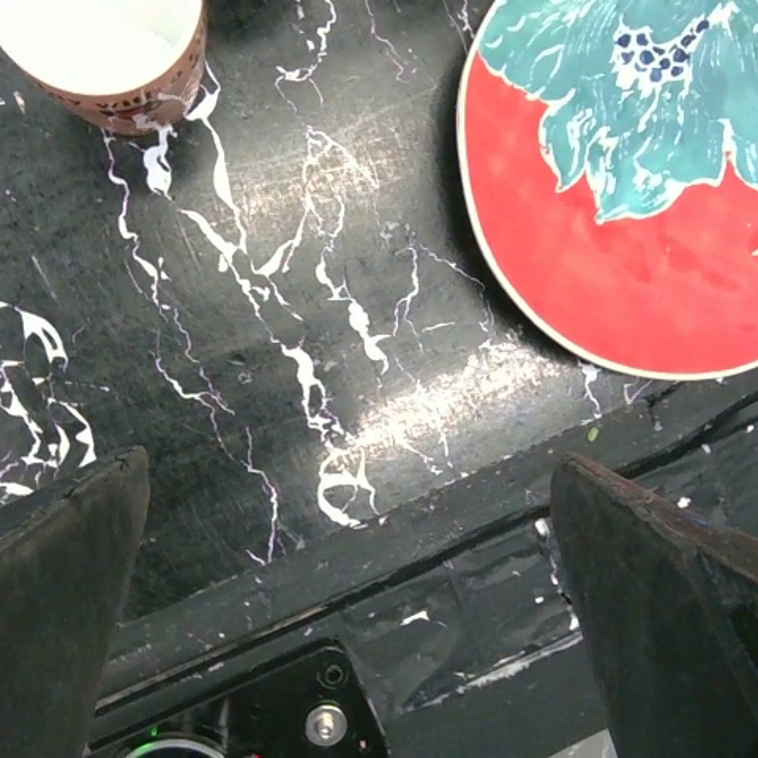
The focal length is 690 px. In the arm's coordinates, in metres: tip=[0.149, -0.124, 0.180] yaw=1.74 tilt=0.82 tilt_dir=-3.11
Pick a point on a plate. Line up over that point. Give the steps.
Plate: at (678, 127)
Where the gripper would land: (298, 398)
Gap right in the picture: about 0.179 m
Gap up in the picture: about 0.129 m
Picture right, in the arm's axes = (cos(yaw), sin(yaw)) = (cos(1.74), sin(1.74)) = (-0.168, 0.986)
Picture up, in the arm's axes = (-sin(yaw), cos(yaw)) = (-0.986, -0.168)
Move = gap right * picture right + gap up * picture up = 0.179 * (-0.168, 0.986) + 0.129 * (-0.986, -0.168) = (-0.157, 0.155) m
Target = tip + move = (0.149, -0.124) + (-0.157, 0.155) = (-0.008, 0.031) m
Distance to move = sqrt((-0.157)^2 + 0.155^2) = 0.221 m
Lined up to begin with (within 0.02 m)? 0.221 >= 0.02, so no
